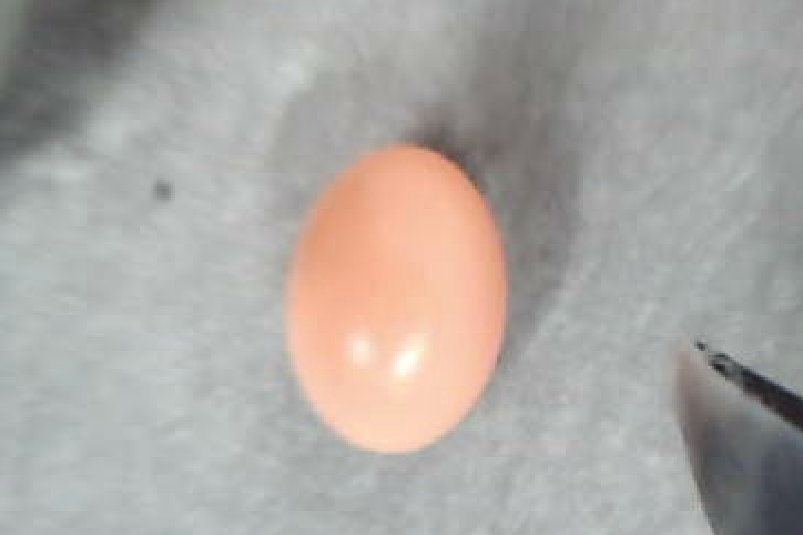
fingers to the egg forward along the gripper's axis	5 centimeters
